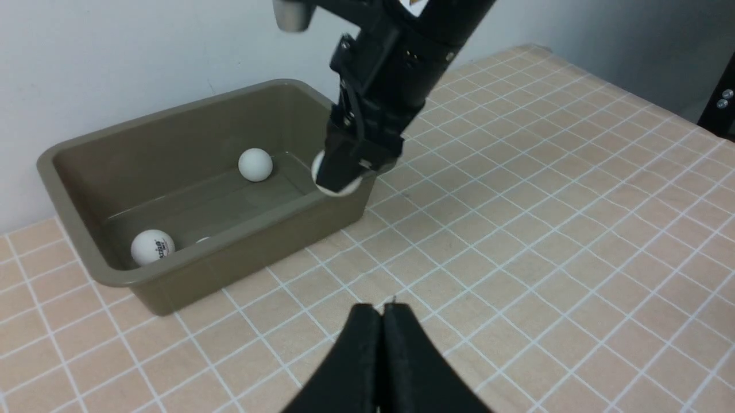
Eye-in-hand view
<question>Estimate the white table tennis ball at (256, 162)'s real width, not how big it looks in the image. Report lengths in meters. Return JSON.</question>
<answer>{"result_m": 0.040}</answer>
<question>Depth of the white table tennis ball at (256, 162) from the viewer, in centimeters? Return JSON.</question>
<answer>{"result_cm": 62.3}</answer>
